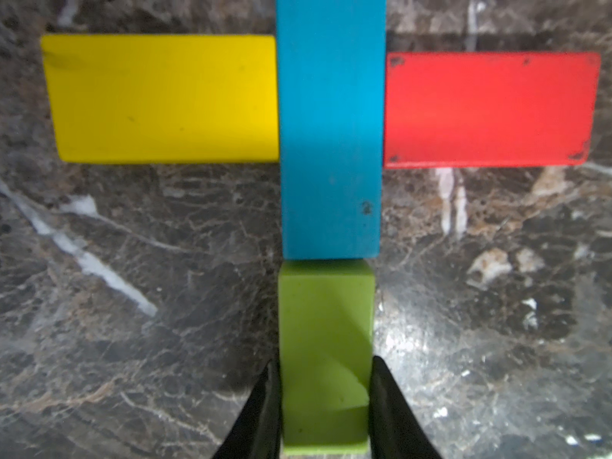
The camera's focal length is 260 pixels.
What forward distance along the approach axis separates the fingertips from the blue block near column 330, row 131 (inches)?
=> 0.5 inches
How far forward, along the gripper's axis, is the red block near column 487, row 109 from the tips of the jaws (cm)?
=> 1.6 centimeters
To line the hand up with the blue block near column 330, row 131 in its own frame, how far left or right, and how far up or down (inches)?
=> Right by 0.1 inches, then up by 3.0 inches
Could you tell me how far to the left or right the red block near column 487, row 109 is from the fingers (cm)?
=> Right by 4.7 centimeters
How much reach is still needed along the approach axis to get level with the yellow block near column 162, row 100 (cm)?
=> 1.3 centimeters
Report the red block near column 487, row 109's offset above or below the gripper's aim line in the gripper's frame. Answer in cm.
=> Up by 8.2 centimeters
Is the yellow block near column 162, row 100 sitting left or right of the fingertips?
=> Left
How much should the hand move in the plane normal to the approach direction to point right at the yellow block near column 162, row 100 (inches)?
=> Left by 1.7 inches, then up by 3.3 inches
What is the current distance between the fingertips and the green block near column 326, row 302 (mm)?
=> 31 millimeters
